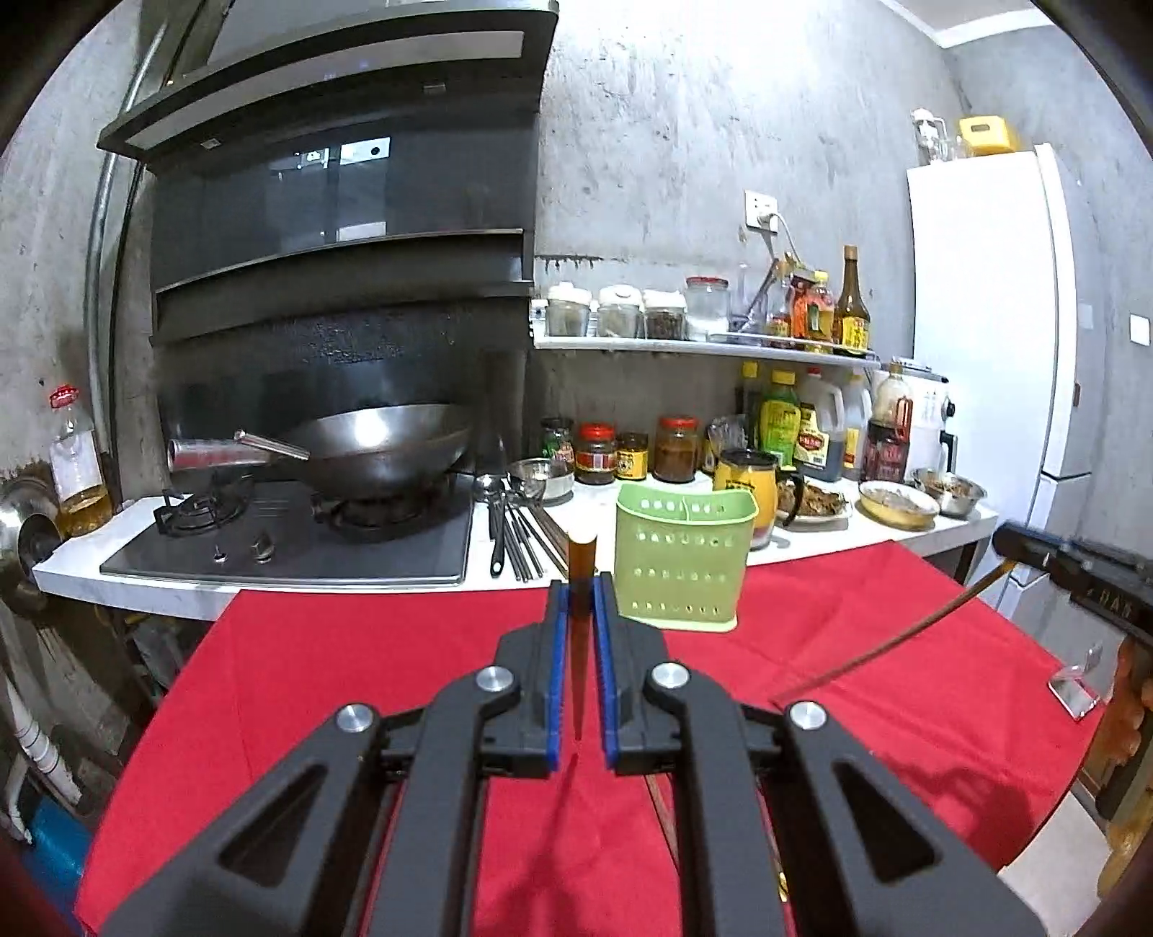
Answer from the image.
The camera sees the green slotted holder at (682,570) at a depth of 16.7 in.
The distance from the red cloth at (325,671) to the green slotted holder at (682,570) is 14.4 in.
The green slotted holder at (682,570) has a width of 5.2 in.
The distance from the camera to the red cloth at (325,671) is 13.8 in.
